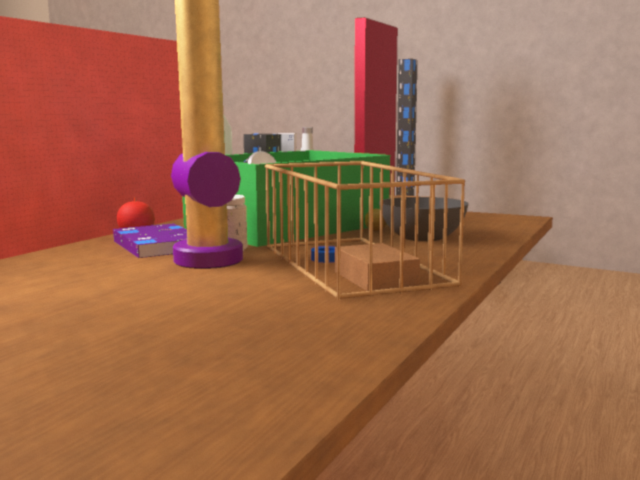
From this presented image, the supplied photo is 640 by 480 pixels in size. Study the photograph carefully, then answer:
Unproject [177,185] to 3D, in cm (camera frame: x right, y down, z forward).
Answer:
(-26.1, -10.0, 119.3)

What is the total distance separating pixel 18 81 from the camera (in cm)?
152.0

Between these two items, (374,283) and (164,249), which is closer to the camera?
(374,283)

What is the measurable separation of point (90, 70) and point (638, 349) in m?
2.182

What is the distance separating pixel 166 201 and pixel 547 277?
2.375m

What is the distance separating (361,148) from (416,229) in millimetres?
1660

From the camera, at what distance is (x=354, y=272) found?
3.450 feet

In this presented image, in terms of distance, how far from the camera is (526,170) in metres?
3.922

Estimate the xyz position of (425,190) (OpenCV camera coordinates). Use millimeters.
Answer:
(695, -326, 4292)

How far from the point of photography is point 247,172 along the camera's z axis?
1.341 metres

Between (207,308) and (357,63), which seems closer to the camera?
(207,308)

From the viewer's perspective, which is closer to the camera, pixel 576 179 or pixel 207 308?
pixel 207 308

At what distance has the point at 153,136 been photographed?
194.0cm

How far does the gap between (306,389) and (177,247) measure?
59.3 centimetres

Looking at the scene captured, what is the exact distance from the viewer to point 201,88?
1.124 m

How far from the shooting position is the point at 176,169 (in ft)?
3.901

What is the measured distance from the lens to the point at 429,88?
4.160 metres
